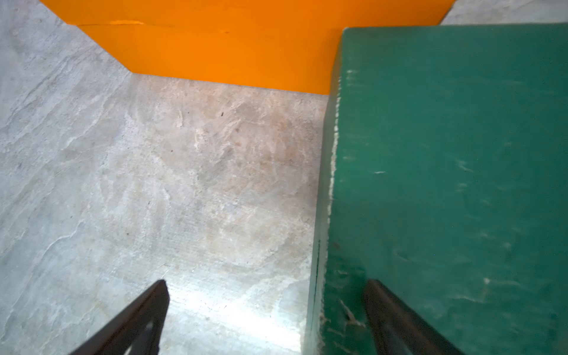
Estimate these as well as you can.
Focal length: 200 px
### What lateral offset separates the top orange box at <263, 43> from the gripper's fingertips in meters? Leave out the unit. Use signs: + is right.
-0.009

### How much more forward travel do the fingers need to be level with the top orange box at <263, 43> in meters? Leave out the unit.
0.148

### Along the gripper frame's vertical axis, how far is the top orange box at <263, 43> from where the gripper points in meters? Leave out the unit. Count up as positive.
0.109

